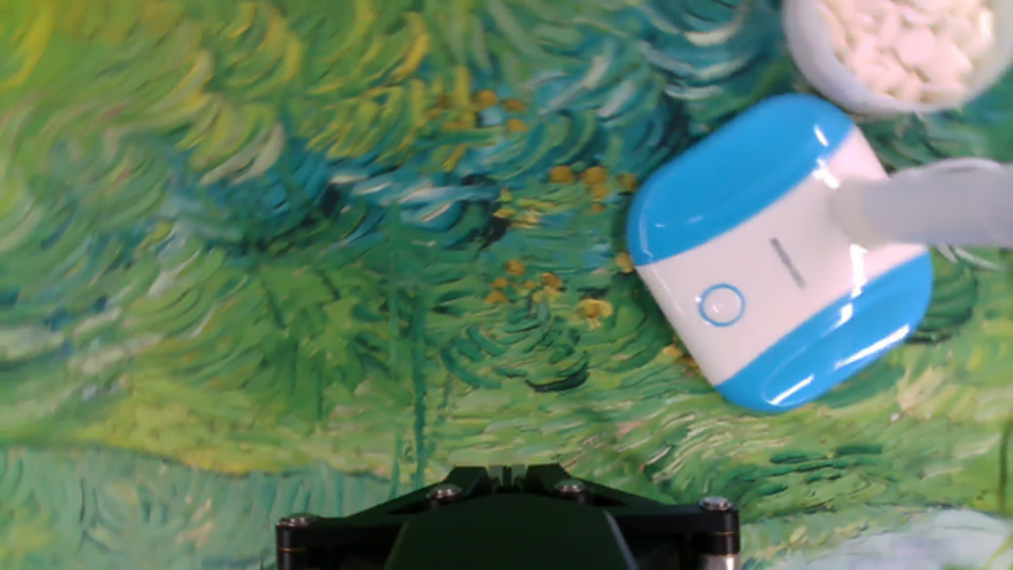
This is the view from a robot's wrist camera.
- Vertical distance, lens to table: 45.5 cm
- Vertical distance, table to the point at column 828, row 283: 2.7 cm
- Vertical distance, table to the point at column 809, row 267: 2.6 cm
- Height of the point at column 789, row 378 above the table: 2.4 cm
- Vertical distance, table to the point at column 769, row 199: 2.4 cm
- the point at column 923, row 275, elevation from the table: 2.3 cm
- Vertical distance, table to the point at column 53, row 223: 0.0 cm
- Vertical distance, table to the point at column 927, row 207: 10.9 cm
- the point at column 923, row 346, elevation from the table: 0.0 cm
